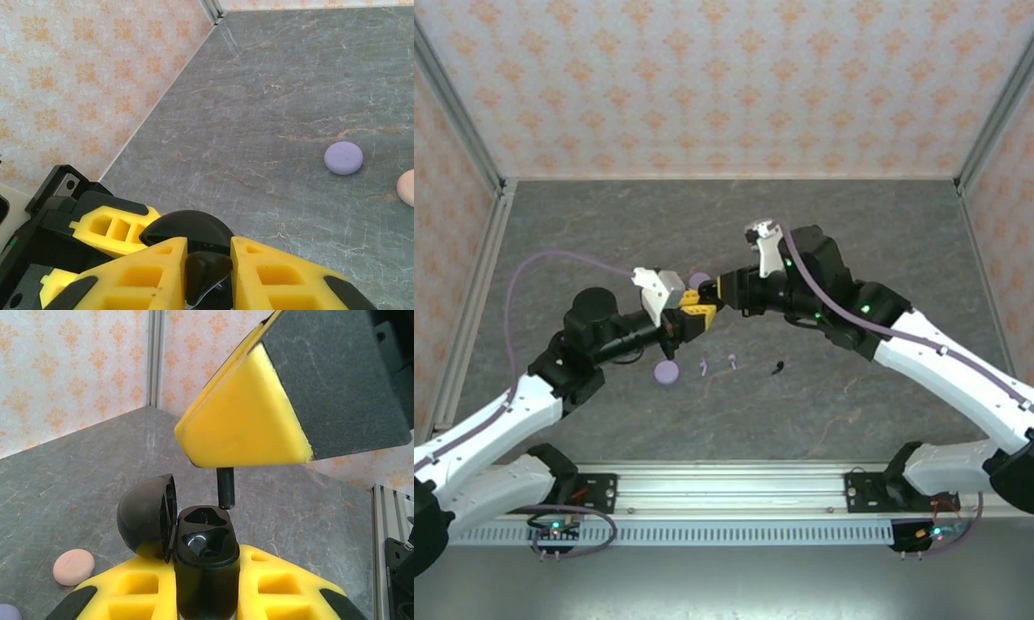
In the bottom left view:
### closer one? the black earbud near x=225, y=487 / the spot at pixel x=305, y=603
The spot at pixel x=305, y=603.

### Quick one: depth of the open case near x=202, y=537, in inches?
3.2 inches, roughly.

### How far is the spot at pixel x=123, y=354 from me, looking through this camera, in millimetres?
Approximately 722 millimetres.

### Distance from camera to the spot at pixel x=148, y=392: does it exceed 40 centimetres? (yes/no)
yes

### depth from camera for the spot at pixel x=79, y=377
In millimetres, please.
Close to 633 millimetres.

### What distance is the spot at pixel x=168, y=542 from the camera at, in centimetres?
Estimated at 7.4 centimetres.

